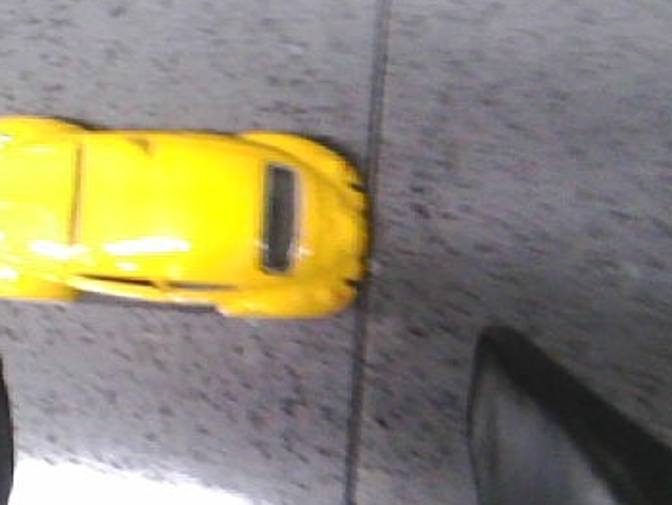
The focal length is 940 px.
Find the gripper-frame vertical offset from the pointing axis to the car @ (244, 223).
2.2 cm down
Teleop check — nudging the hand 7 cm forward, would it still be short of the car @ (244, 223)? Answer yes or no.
yes
